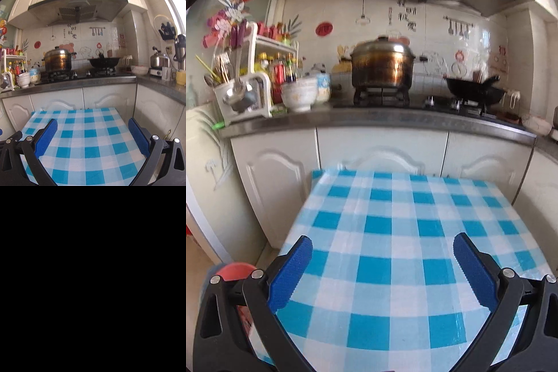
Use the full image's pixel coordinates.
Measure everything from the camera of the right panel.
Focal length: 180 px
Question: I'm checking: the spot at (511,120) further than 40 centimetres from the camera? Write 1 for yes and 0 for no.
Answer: 1

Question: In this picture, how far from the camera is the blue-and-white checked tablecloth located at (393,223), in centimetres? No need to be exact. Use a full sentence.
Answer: The blue-and-white checked tablecloth located at (393,223) has a depth from the camera of 37 centimetres.

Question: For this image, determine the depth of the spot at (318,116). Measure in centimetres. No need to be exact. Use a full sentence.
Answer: Looking through the camera, the spot at (318,116) is about 46 centimetres away.

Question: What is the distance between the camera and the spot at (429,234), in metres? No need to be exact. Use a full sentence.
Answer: Measured from the camera, the spot at (429,234) is 0.34 metres away.

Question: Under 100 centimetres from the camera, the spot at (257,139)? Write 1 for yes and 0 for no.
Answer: 1

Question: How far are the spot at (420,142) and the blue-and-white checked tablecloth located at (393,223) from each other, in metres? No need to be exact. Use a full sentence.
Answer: The 3D distance between the spot at (420,142) and the blue-and-white checked tablecloth located at (393,223) comes to 0.28 metres.

